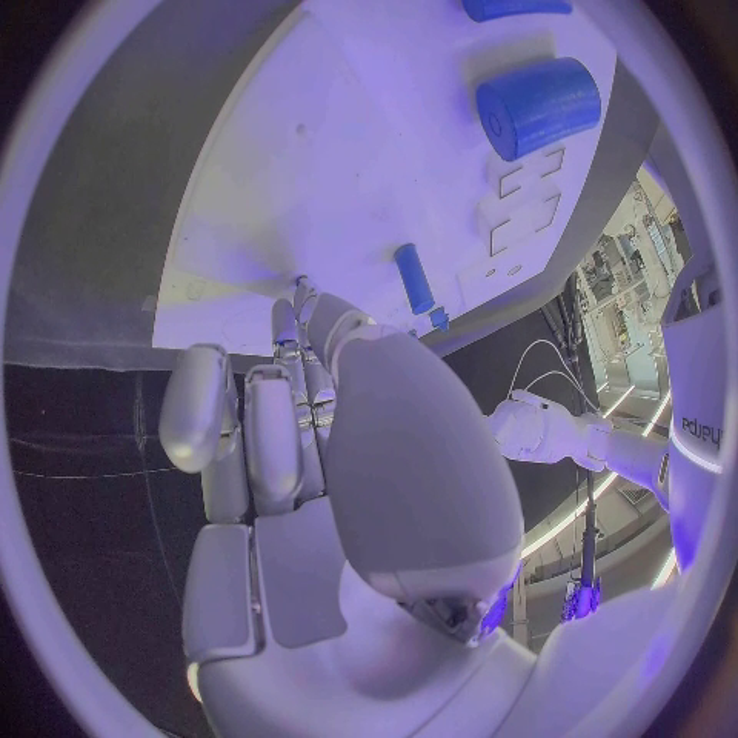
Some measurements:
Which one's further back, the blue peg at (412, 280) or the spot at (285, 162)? The blue peg at (412, 280).
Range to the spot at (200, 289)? 11.6 cm.
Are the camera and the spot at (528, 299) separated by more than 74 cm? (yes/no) No.
